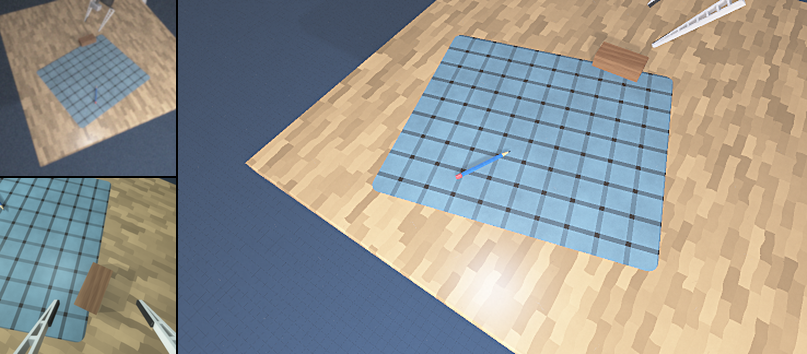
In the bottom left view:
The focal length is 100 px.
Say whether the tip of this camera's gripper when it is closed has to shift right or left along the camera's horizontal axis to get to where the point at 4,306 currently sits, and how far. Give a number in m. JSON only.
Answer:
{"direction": "left", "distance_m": 0.171}

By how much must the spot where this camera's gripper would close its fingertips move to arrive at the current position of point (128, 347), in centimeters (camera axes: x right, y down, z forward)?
(6.4, 11.1, 7.4)

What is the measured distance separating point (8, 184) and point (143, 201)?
15.23 inches

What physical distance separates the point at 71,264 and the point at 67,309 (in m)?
0.093

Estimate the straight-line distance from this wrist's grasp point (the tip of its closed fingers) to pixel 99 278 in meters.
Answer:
0.084

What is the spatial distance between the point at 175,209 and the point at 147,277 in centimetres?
23.8

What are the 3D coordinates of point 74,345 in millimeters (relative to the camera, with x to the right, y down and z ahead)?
(-25, 144, 183)

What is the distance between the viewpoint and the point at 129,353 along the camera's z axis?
0.186m

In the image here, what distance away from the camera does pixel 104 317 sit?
0.200m

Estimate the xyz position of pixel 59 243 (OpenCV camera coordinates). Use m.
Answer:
(-0.067, -0.053, 0.240)

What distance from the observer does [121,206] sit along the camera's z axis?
0.949ft

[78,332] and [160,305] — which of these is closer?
[78,332]

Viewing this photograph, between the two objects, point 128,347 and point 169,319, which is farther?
point 169,319

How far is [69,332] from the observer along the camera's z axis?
7.40 inches

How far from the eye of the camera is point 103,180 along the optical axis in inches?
12.41

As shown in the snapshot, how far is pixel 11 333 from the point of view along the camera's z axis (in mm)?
181

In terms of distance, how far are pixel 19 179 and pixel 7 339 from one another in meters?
0.398

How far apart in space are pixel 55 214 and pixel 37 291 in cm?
19.5

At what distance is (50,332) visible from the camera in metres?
0.186

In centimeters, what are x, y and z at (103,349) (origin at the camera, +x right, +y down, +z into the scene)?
(2.9, 15.2, 18.5)

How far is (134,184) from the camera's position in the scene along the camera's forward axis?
1.050 ft

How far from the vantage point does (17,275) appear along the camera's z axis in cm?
21.1

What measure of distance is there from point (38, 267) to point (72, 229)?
0.125 meters
